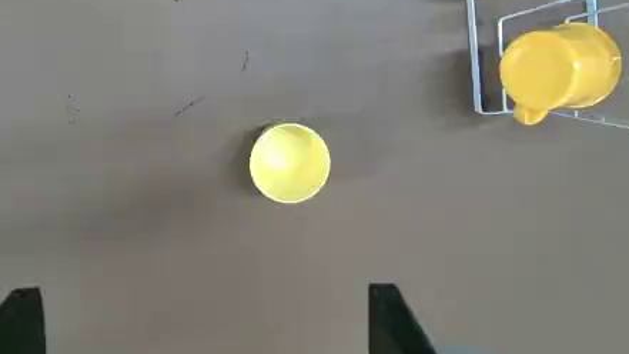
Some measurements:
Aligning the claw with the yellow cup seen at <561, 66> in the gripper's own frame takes 261 mm right and 46 mm up.
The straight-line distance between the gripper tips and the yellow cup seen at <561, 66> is 391 mm.
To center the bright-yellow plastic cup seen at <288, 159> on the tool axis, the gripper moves 54 mm right and 51 mm down.
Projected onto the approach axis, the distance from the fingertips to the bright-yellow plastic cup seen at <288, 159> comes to 384 mm.
